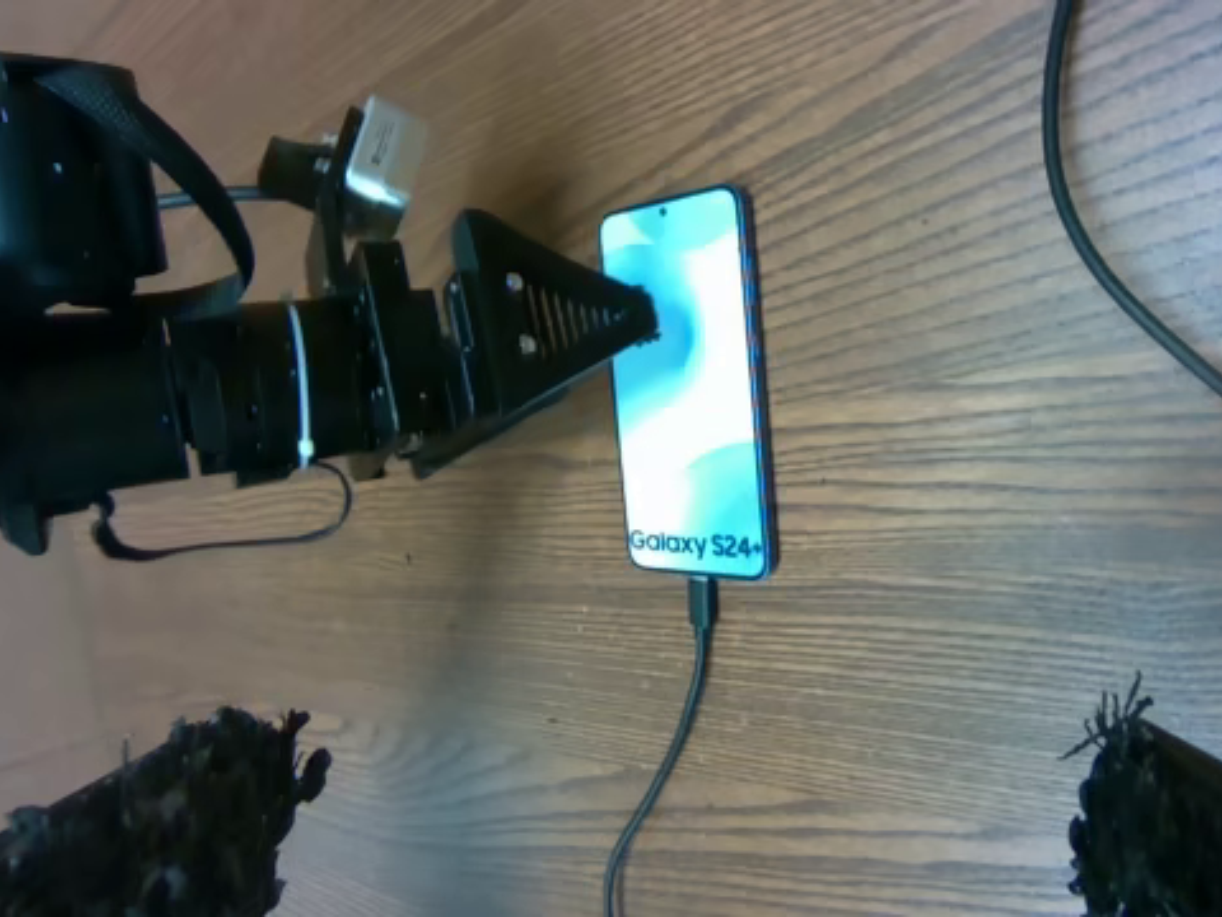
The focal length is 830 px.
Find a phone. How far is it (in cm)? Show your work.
Pixel: (691, 380)
Edges: (673, 198), (706, 574)
Apparent size = √((706 − 673)² + (574 − 198)²) = 377 px
Actual size ≈ 15.8 cm
Depth = focal length × actual size ÷ apparent size = 830 × 15.8 ÷ 377 = 34.8 cm
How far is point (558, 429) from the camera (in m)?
0.408
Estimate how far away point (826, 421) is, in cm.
32.3
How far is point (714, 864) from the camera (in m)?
0.385
